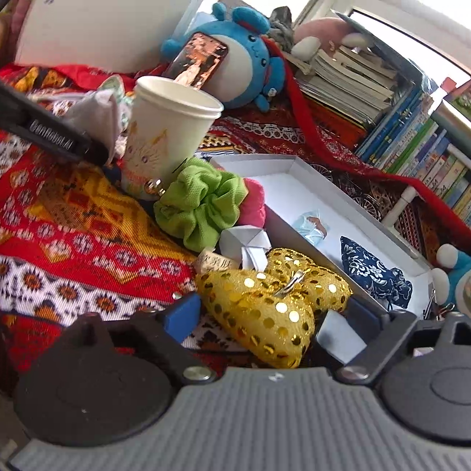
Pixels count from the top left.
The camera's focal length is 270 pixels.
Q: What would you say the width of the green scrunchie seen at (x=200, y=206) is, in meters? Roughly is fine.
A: ~0.06 m
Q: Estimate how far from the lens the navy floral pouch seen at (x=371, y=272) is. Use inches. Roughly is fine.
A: ~10 in
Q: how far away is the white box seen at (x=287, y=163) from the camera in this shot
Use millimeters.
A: ~440 mm
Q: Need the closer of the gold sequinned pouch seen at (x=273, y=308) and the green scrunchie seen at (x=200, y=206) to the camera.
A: the gold sequinned pouch
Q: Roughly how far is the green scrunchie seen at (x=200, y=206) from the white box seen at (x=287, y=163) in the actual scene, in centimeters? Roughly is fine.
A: ~27 cm
